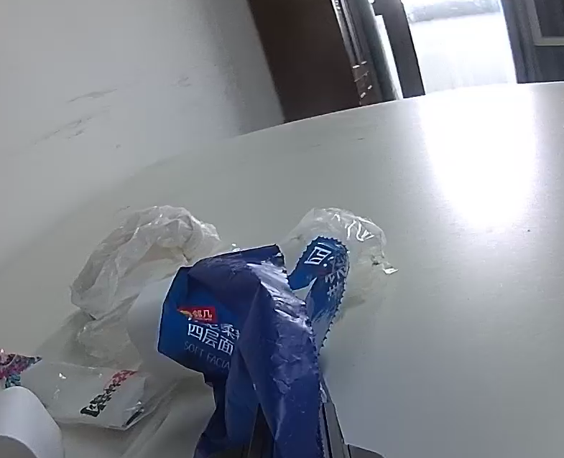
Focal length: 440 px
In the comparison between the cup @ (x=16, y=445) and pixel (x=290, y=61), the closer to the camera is the cup @ (x=16, y=445).
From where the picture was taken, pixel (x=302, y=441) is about 0.3 feet away.
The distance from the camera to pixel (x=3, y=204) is 2.8 feet.
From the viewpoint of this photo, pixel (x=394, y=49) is 10.2 feet away.
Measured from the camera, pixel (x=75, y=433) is 0.8 feet away.
